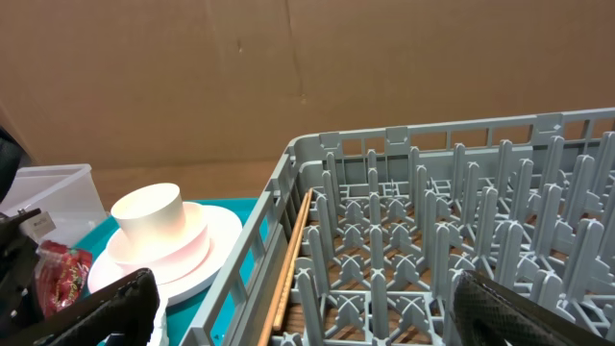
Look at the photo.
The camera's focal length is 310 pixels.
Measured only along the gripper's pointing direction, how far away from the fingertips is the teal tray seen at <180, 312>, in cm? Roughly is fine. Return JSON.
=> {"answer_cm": 16}
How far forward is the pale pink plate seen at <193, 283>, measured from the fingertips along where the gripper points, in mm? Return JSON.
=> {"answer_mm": 182}
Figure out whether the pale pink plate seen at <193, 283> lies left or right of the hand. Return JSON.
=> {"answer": "left"}
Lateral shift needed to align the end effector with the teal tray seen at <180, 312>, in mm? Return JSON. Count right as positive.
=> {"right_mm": -131}
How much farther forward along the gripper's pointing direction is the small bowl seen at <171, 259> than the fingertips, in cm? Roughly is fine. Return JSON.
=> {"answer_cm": 19}
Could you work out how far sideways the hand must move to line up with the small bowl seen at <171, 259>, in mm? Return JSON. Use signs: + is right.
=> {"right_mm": -146}
